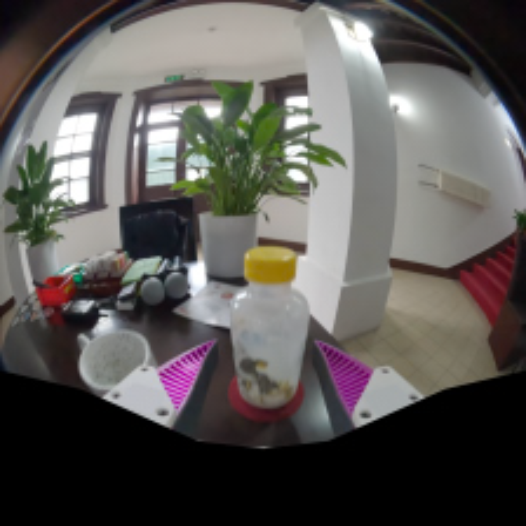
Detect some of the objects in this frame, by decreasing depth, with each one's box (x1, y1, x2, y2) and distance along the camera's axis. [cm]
- potted green plant: [171, 82, 345, 277], 47.1 cm
- white paper sheet: [174, 282, 244, 329], 38.6 cm
- red round coaster: [228, 376, 303, 423], 18.9 cm
- clear bottle yellow lid: [244, 247, 296, 284], 13.7 cm

